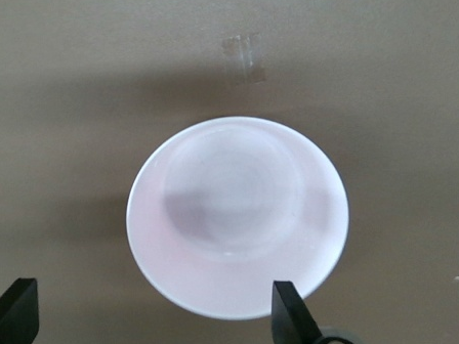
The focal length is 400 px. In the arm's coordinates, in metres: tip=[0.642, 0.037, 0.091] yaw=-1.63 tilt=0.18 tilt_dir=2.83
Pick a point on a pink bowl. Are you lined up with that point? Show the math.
Pink bowl: pixel (238, 214)
Going straight down, the gripper lands at: (172, 194)
Error right in the image ≈ 0.043 m
Error up in the image ≈ -0.014 m
Image right, in the arm's axes = (cos(yaw), sin(yaw)) = (cos(-1.63), sin(-1.63)) = (-0.059, -0.998)
Image up, in the arm's axes = (-sin(yaw), cos(yaw)) = (0.998, -0.059)
Move = error right × image right + error up × image up = 0.043 × (-0.059, -0.998) + (-0.014) × (0.998, -0.059) = (-0.017, -0.042) m
Goal = tip + move = (0.642, 0.037) + (-0.017, -0.042) = (0.625, -0.005) m
Distance to move = √((-0.017)² + (-0.042)²) = 0.045 m
Lined up (within 0.02 m)? 0.045 ≥ 0.02, so no
